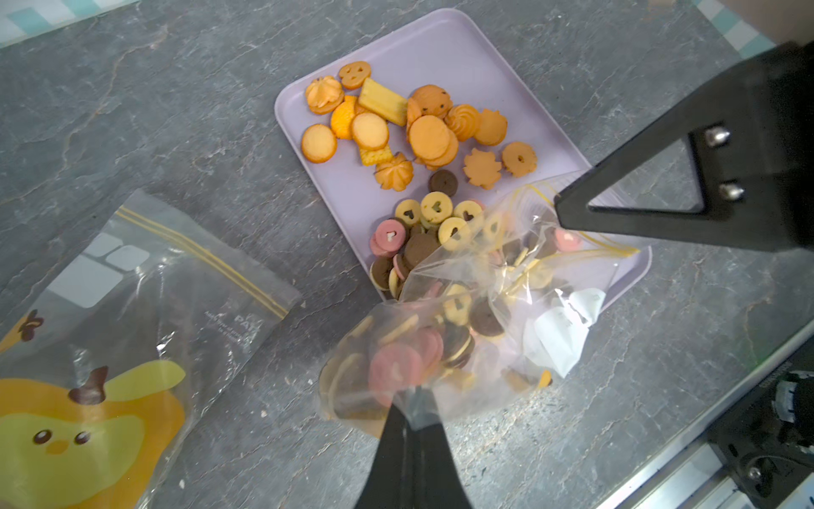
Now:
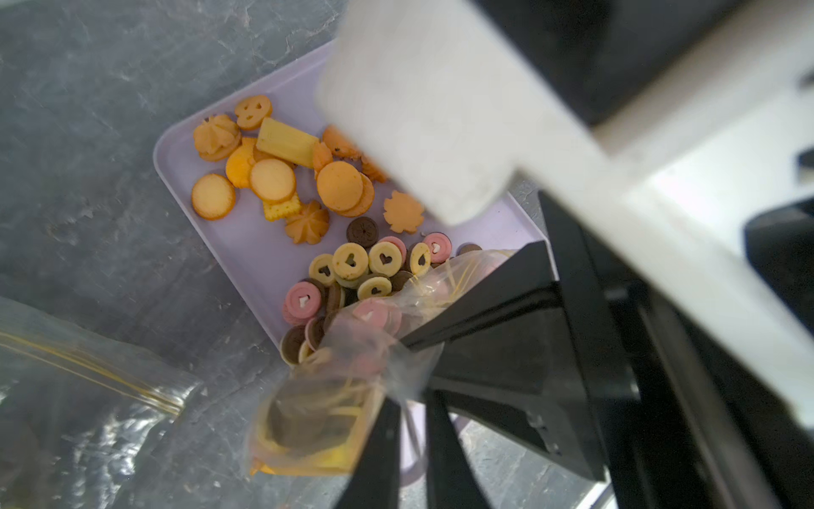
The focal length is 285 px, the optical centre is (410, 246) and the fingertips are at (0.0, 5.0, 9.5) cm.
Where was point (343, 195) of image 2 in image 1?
[432, 145]
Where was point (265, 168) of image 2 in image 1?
[365, 119]
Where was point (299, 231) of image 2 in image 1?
[388, 178]
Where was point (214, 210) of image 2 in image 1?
[320, 154]
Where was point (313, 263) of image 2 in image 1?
[399, 206]
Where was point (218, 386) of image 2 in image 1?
[314, 301]
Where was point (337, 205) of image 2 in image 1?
[426, 154]
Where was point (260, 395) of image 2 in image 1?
[348, 313]
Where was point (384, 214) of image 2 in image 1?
[464, 169]
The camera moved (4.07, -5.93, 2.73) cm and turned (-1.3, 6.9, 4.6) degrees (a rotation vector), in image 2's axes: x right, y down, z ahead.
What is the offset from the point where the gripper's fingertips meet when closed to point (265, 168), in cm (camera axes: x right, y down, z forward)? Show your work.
In image 1: (365, 119)
Lens distortion: small, but non-square pixels can throw off triangulation
Depth: about 26.6 cm
Right of the camera: about -13.6 cm
Down from the camera: about -6.8 cm
From the fingertips = (right, down, depth) - fingertips = (-13.6, -6.8, 26.6) - (0.0, 5.0, 9.5) = (-13.6, -11.8, 17.1) cm
Would closing now pinch that exact spot? no
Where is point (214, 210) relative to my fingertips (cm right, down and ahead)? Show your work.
In image 1: (320, 154)
Lens distortion: small, but non-square pixels can throw off triangulation
Depth: about 26.4 cm
Right of the camera: about -18.2 cm
Down from the camera: about -3.1 cm
From the fingertips = (right, down, depth) - fingertips = (-18.2, -3.1, 26.4) - (0.0, 5.0, 9.5) = (-18.2, -8.1, 16.9) cm
Would closing now pinch that exact spot? no
